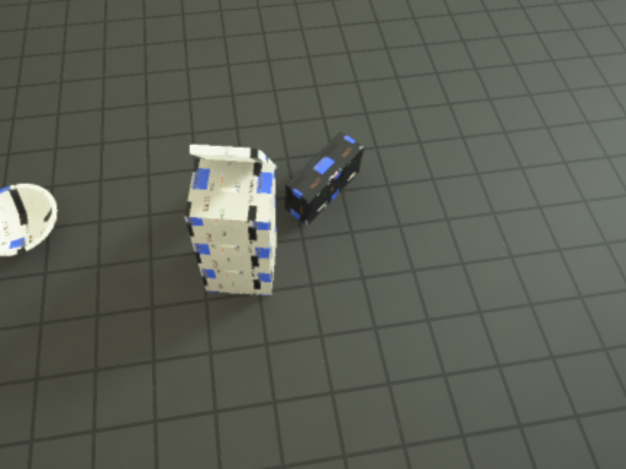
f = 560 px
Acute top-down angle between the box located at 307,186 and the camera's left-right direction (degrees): 51
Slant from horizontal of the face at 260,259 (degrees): 90
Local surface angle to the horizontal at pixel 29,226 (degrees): 0
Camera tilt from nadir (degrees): 28
